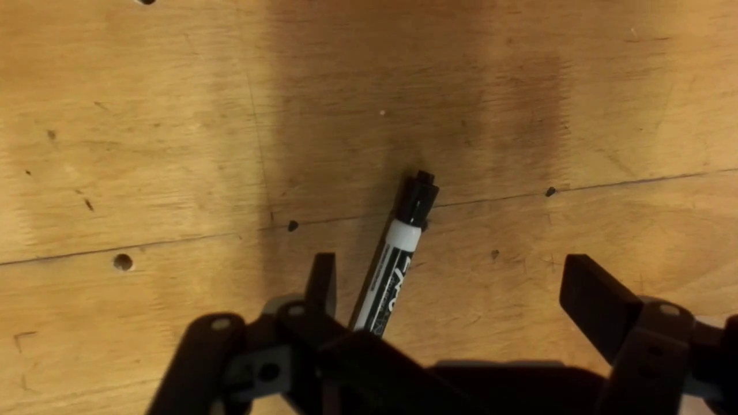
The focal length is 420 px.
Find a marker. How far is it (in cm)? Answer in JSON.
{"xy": [396, 256], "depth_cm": 22.1}
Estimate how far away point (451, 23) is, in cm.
21.6
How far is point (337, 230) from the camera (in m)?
0.232
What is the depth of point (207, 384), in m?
0.087
